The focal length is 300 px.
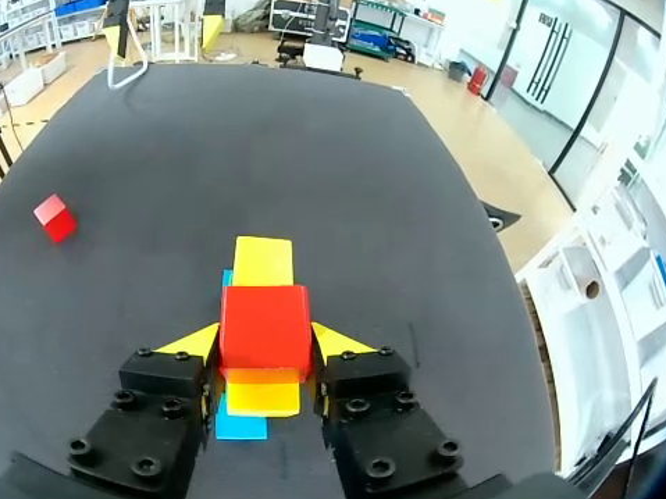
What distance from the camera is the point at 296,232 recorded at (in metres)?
0.27

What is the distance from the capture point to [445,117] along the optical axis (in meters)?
2.44

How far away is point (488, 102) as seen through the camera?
10.861 ft

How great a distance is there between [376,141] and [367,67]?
3.00 metres

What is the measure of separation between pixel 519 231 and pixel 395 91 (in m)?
1.62

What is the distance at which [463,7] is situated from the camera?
2.91m

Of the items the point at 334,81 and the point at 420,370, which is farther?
the point at 334,81

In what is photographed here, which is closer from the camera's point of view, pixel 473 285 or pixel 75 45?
pixel 473 285

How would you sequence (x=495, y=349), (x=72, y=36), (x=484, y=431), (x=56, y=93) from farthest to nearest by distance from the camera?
(x=72, y=36) → (x=56, y=93) → (x=495, y=349) → (x=484, y=431)

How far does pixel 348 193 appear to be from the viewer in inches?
12.64

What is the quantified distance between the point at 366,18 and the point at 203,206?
3.97m

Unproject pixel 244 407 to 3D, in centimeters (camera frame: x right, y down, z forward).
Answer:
(-3.1, 6.2, 9.8)

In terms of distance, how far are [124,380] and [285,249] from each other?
0.336 ft

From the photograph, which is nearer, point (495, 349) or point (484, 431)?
point (484, 431)

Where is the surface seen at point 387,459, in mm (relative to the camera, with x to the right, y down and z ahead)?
(14, 46, 51)

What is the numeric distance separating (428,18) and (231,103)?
432.3cm

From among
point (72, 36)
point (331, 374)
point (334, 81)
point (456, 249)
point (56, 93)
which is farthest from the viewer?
point (72, 36)

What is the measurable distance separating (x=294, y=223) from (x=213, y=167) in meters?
0.11

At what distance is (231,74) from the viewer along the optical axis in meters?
0.44

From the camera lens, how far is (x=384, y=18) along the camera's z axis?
2955 mm

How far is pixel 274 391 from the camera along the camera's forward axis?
0.339ft

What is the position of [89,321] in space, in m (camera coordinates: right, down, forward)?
(-0.183, 0.063, 0.166)

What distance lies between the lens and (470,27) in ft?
10.36
